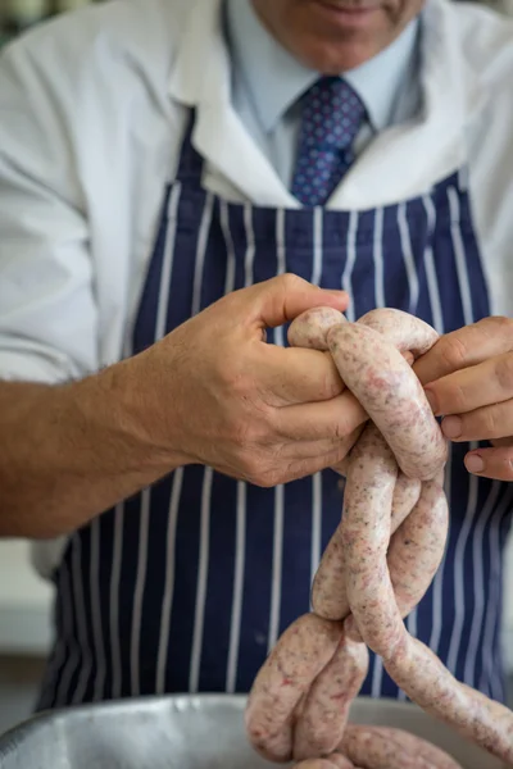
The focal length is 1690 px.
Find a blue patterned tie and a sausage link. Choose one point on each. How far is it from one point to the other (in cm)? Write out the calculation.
Blue patterned tie: at (326, 139), depth ≈ 131.1 cm
Sausage link: at (390, 397), depth ≈ 94.5 cm
Offset in the image plane ≈ 19.9 cm
Depth offset = 131.1 − 94.5 = 36.6 cm
Straight-line distance = √(offset in the image plane² + depth offset²) = √(19.9² + 36.6²) = 41.7 cm
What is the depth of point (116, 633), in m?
1.306
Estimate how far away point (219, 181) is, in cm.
131.7
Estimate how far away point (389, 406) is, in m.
0.949
